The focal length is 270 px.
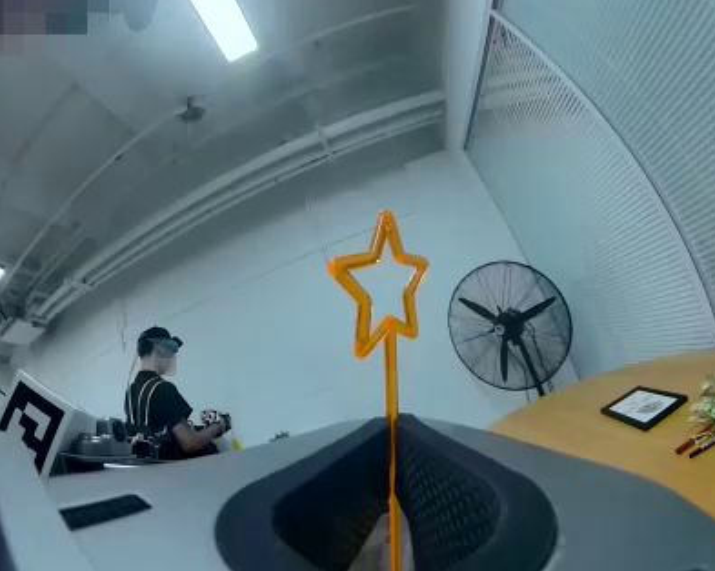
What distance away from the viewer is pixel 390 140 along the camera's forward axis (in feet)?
7.801

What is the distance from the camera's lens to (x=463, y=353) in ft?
5.444

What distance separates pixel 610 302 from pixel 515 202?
843 mm

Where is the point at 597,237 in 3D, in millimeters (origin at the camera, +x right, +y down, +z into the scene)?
(1053, -212, 938)

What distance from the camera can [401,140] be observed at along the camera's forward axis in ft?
7.710

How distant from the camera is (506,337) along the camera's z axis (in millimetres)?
1436

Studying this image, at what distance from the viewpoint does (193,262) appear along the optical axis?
255.1 centimetres

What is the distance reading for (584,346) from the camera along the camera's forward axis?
1.274 meters

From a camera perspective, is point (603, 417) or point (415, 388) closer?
point (603, 417)

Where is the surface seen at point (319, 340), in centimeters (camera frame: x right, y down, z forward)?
(-29.6, 42.5, 210.2)

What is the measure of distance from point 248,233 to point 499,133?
2190 millimetres

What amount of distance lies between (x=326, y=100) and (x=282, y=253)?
137.5cm

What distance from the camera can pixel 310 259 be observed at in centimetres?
227.1

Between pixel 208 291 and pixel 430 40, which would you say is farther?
pixel 208 291

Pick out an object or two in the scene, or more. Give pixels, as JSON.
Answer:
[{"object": "star stick", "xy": [393, 386]}]

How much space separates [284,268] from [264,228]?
1.503ft

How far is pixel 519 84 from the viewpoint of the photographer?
3.299 ft

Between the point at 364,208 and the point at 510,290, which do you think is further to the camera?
the point at 364,208
